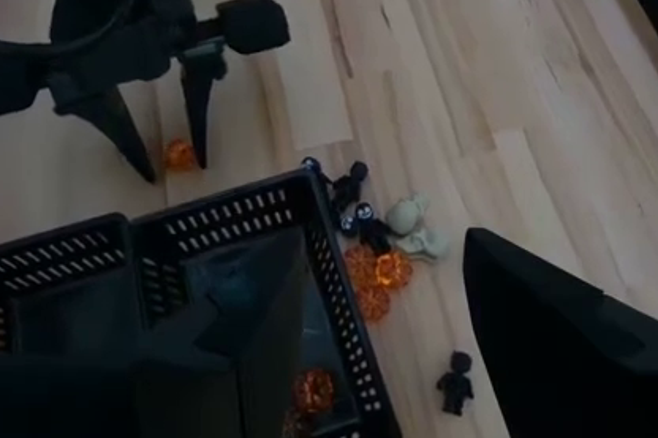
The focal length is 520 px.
Operator: Determine whether the black basket seen at (277, 203) is positioned to the right of the gripper in the frame.
Robot: No
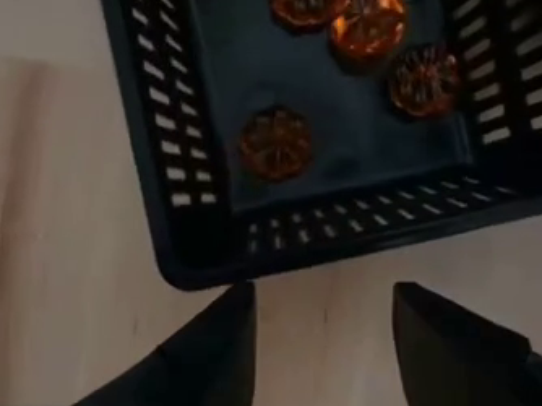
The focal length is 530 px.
Operator: Determine whether the black basket seen at (406, 182) is positioned to the right of the gripper in the frame.
Robot: Yes
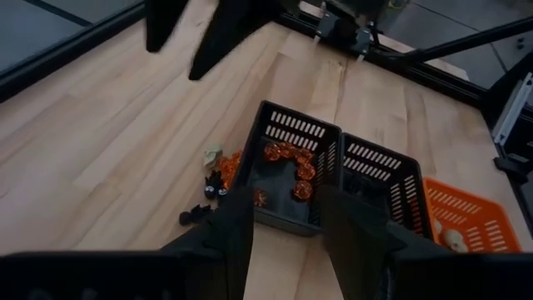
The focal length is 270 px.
Operator: Determine whether the orange basket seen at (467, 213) is positioned to the right of the gripper in the frame.
Robot: Yes
